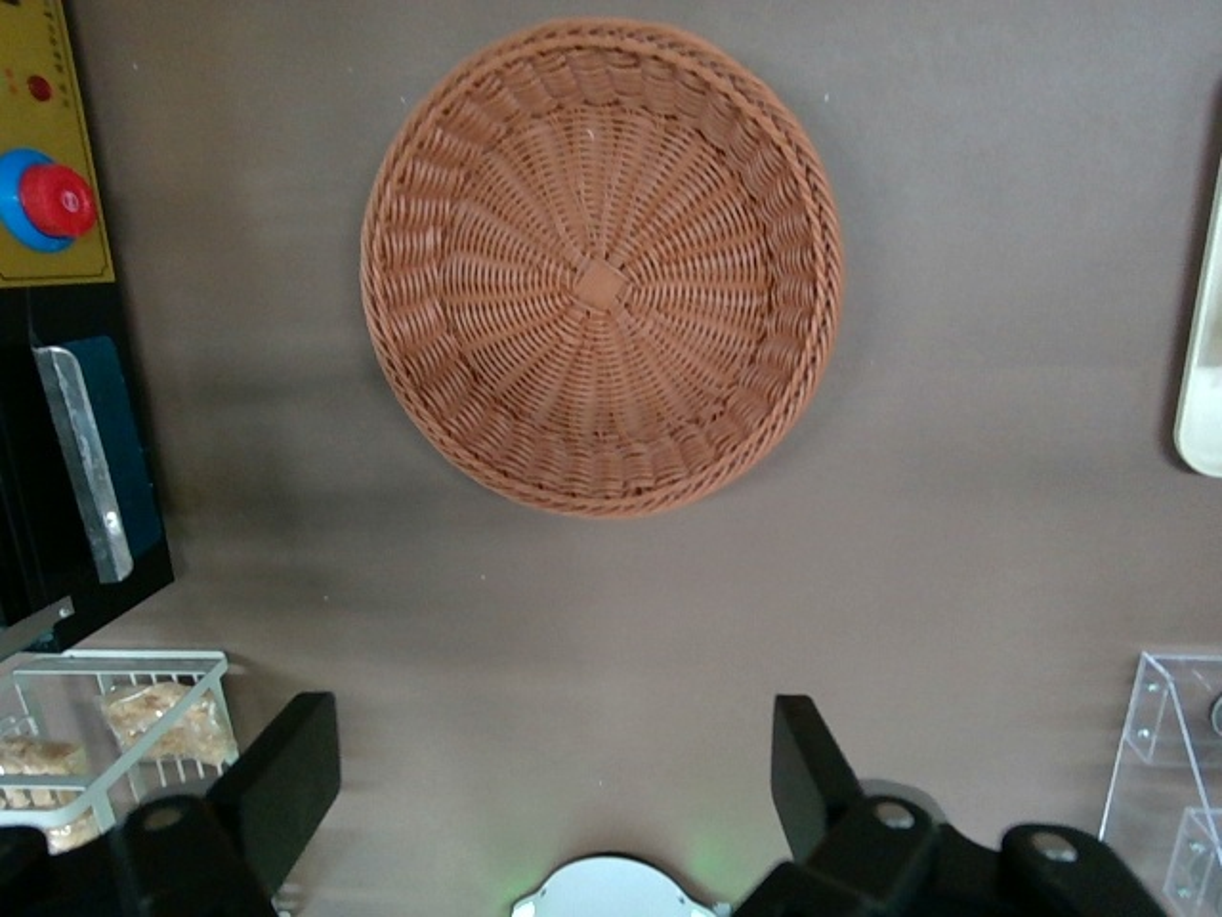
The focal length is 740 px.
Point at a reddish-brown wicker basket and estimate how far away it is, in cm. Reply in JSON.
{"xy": [461, 381], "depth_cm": 51.6}
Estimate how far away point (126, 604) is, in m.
0.518
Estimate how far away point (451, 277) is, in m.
0.502
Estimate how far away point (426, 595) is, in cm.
59.2
